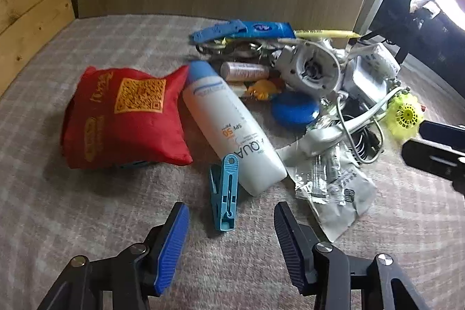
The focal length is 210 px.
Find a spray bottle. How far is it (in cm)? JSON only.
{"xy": [233, 127], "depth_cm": 17.0}
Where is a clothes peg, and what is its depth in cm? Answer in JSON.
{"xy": [224, 193], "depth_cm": 14.7}
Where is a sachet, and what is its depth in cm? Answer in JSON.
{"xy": [333, 190], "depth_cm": 17.0}
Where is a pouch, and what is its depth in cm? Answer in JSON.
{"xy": [125, 117], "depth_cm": 13.0}
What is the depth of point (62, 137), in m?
0.139
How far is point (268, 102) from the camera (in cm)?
22.6
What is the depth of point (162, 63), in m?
0.240
